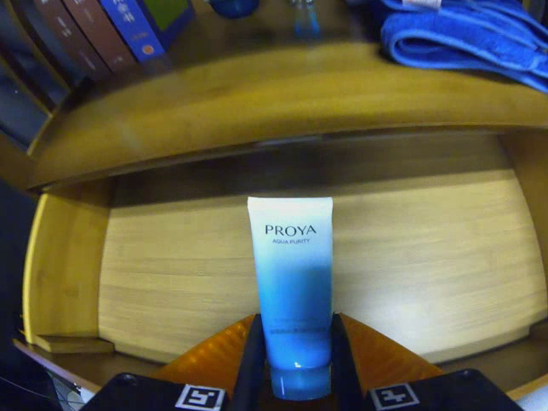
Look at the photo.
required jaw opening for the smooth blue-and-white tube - 34mm
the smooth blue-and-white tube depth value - 123mm
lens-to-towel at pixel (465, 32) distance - 130mm
